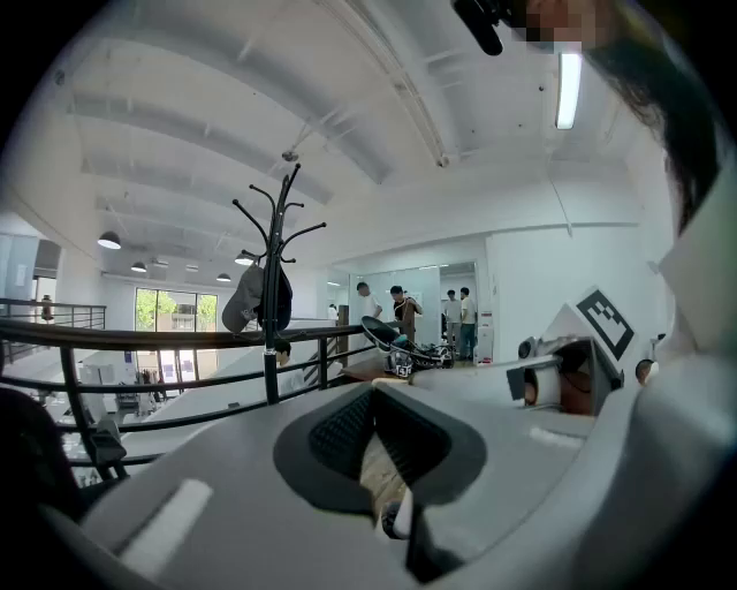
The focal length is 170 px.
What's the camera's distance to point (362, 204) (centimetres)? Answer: 315.8
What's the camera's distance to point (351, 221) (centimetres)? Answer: 328.1
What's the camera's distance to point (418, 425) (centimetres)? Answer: 6.7
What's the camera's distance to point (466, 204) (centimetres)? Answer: 206.9
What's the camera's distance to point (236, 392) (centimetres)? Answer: 176.4
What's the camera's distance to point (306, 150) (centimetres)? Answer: 214.0
